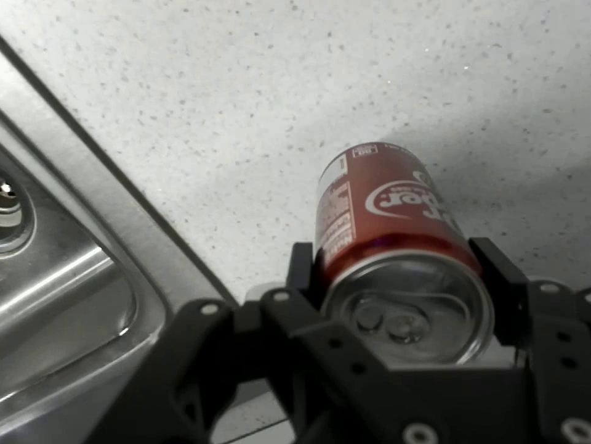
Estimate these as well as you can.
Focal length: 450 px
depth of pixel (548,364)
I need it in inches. About 3.3 inches from the camera.
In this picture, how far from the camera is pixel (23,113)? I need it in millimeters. The depth is 246 millimeters.
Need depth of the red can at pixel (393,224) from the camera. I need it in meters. It's about 0.141 meters away.
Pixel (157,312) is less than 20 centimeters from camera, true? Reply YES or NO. NO
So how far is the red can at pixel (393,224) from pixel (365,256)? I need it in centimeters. 1.5 centimeters or so.
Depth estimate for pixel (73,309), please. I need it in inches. It's roughly 17.1 inches from the lens.
